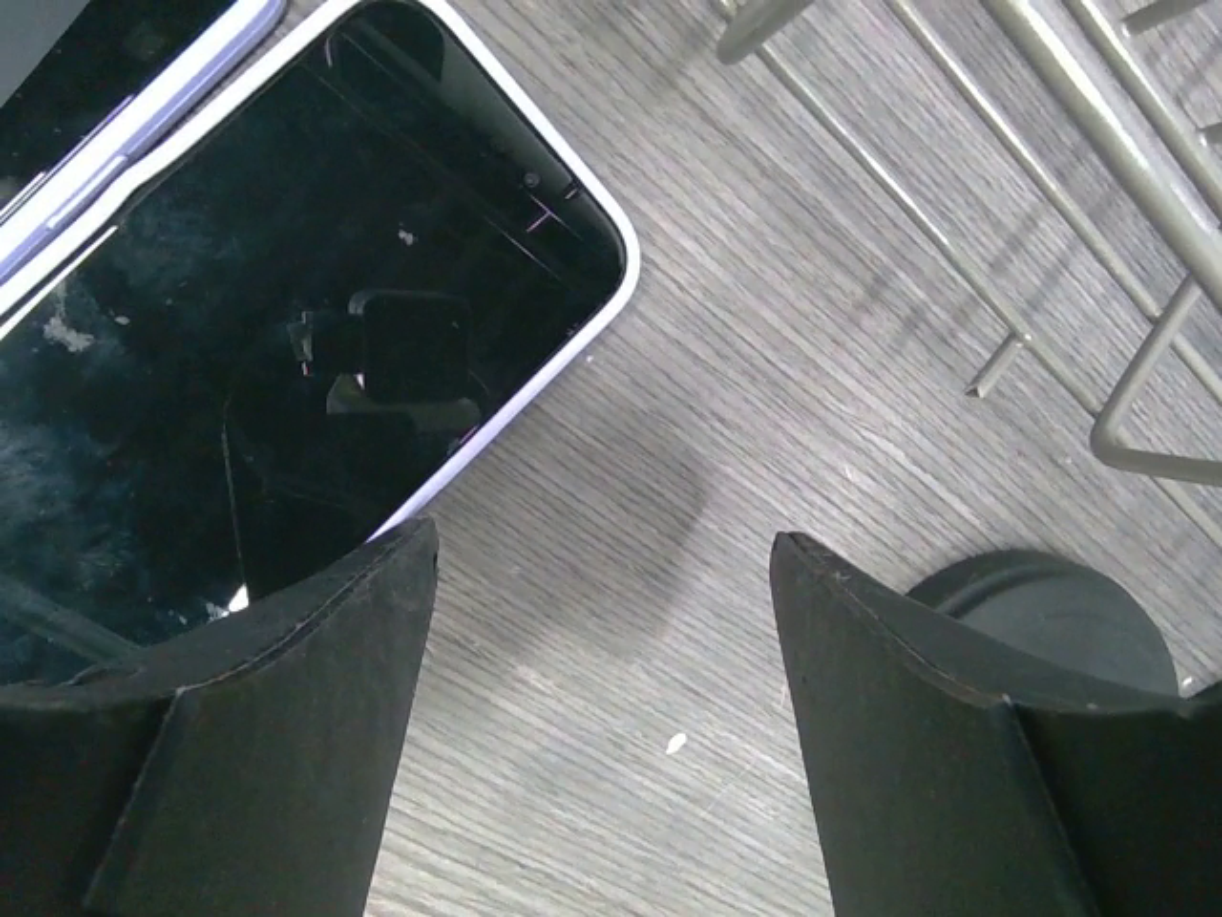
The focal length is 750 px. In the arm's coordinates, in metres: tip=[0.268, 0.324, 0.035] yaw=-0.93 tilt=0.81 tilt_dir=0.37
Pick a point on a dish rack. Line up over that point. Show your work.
Dish rack: at (1152, 172)
Spot straight below the gripper: (578, 530)
Gap right in the image ≈ 0.040 m
Gap up in the image ≈ 0.055 m
Image right, in the arm's axes = (cos(yaw), sin(yaw)) = (cos(-0.93), sin(-0.93)) = (0.598, -0.802)
Image up, in the arm's axes = (-sin(yaw), cos(yaw)) = (0.802, 0.598)
Move = gap right × image right + gap up × image up = 0.040 × (0.598, -0.802) + 0.055 × (0.802, 0.598) = (0.068, 0.001) m
New position = tip + move = (0.268, 0.324) + (0.068, 0.001) = (0.336, 0.325) m
Distance to move = √(0.068² + 0.001²) = 0.068 m
Lined up before moving (within 0.02 m)? 0.068 ≥ 0.02, so no
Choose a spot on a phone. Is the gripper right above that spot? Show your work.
Phone: at (308, 306)
Spot straight below the gripper: (578, 530)
Gap right in the image ≈ -0.054 m
Gap up in the image ≈ 0.045 m
Image right, in the arm's axes = (cos(yaw), sin(yaw)) = (cos(-0.93), sin(-0.93)) = (0.598, -0.802)
Image up, in the arm's axes = (-sin(yaw), cos(yaw)) = (0.802, 0.598)
Move = gap right × image right + gap up × image up = -0.054 × (0.598, -0.802) + 0.045 × (0.802, 0.598) = (0.004, 0.070) m
New position = tip + move = (0.268, 0.324) + (0.004, 0.070) = (0.272, 0.394) m
Distance to move = √(0.004² + 0.070²) = 0.070 m
Lined up (within 0.02 m)? 0.070 ≥ 0.02, so no
